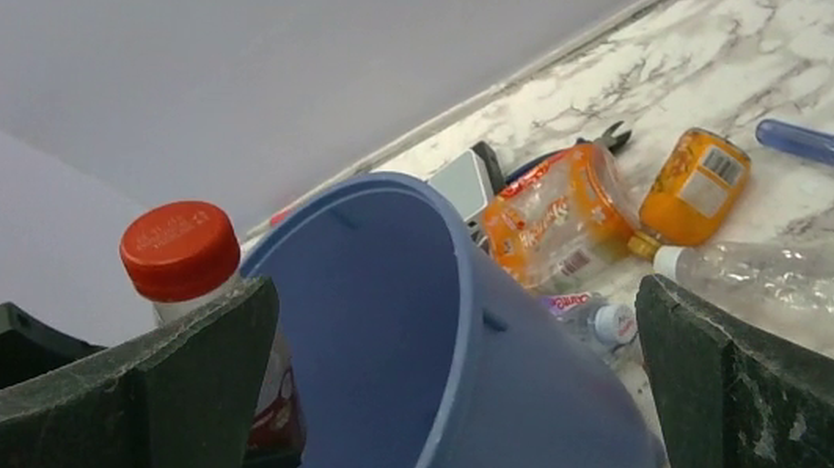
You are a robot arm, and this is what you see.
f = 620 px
Hit the screwdriver at 795,140 sideways toward the farthest side edge of the frame. Which way is that, left or right?
a: left b: right
Answer: a
If something struck the screwdriver at 795,140 on its left as seen in the photo, would the screwdriver at 795,140 move toward the middle or the edge of the frame?
a: the middle b: the edge
Answer: b
